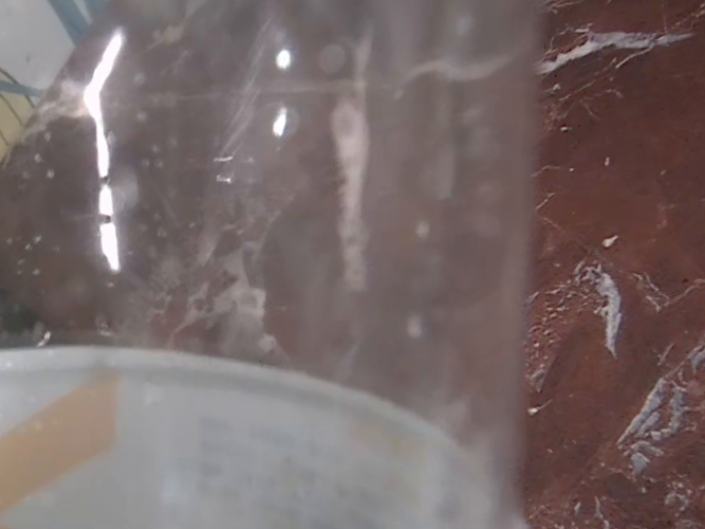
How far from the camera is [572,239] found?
1.171ft

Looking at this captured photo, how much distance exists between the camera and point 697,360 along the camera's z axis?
12.61 inches

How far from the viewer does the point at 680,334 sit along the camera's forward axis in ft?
1.070

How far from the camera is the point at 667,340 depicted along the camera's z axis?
1.071ft

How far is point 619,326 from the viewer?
333 mm

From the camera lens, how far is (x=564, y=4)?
42.2 centimetres

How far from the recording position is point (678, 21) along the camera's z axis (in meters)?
0.396

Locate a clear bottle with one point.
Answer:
[55, 120]
